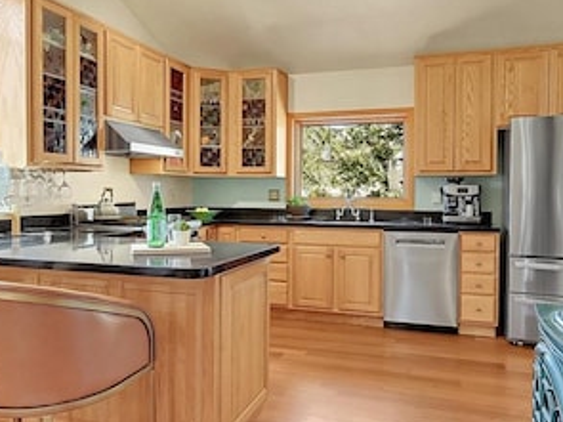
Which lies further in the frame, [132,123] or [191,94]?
[191,94]

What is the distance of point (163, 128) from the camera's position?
15.3ft

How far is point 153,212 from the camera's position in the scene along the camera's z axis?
227cm

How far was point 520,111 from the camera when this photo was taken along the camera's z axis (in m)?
4.35

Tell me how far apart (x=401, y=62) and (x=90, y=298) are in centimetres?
422

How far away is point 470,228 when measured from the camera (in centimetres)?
427

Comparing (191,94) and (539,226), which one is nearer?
(539,226)

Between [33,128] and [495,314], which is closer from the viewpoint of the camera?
[33,128]

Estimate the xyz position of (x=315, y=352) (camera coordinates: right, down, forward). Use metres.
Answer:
(0.25, 1.04, 3.69)

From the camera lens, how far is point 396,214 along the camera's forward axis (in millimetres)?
5141

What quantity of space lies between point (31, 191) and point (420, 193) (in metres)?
3.47

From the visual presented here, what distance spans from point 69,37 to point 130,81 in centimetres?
76

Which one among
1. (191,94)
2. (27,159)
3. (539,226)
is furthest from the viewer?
(191,94)

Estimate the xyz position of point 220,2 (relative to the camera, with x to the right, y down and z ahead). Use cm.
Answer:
(-54, -183, 452)

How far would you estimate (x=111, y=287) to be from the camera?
6.73 ft

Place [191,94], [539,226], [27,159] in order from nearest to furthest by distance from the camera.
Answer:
1. [27,159]
2. [539,226]
3. [191,94]

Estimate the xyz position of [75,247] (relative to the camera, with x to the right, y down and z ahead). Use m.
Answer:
(-1.00, 0.18, 2.46)

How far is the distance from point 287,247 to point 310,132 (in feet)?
4.60

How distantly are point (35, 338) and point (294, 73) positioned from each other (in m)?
4.38

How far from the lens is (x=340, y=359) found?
3.53m

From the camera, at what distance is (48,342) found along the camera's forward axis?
1535mm

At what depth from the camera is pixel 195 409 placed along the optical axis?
78.5 inches

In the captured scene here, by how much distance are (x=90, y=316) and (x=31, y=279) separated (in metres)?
0.78
